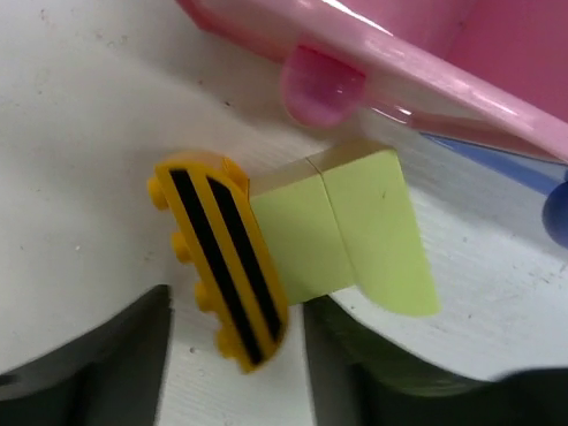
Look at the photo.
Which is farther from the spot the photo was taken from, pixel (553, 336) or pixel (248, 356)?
pixel (553, 336)
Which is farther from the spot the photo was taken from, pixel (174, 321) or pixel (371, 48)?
pixel (174, 321)
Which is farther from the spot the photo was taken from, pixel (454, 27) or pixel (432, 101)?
pixel (454, 27)
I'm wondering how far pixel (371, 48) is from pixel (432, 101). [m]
around 0.021 m
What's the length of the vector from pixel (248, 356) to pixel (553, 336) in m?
around 0.114 m
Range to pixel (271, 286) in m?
around 0.119 m
